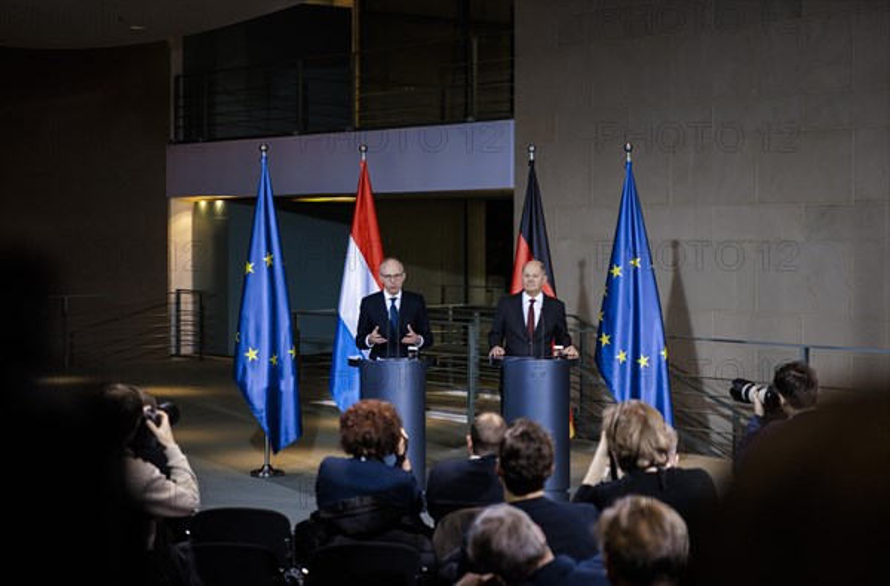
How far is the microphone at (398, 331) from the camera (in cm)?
724.8
